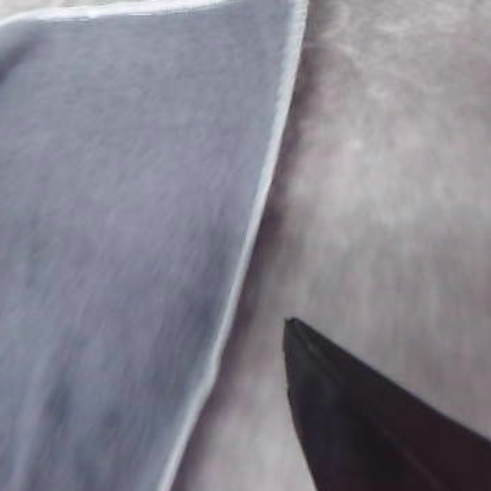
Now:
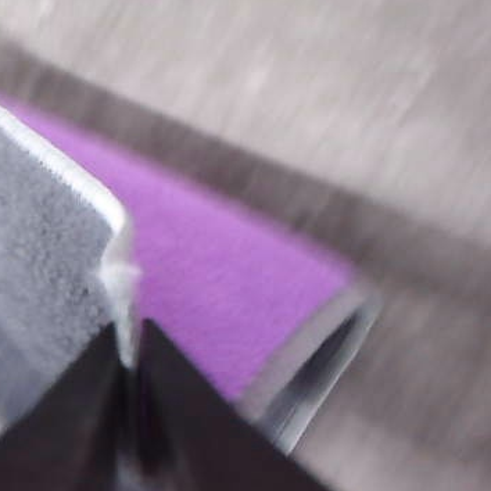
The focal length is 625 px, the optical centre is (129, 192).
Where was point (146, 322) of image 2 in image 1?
on the gripper
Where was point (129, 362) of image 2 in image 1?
on the gripper
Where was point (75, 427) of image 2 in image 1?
on the gripper
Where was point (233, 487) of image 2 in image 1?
on the gripper
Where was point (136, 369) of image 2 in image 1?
on the gripper
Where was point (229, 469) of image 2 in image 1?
on the gripper
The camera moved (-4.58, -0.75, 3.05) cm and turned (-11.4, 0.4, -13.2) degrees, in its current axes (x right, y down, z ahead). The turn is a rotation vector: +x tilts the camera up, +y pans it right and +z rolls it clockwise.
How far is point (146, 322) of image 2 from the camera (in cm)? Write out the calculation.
Same point in image 1: it moves with the camera, so can't triangulate
Estimated depth ~ 12.8 cm
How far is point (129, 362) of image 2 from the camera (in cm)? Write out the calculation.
Same point in image 1: it moves with the camera, so can't triangulate
Estimated depth ~ 11.1 cm
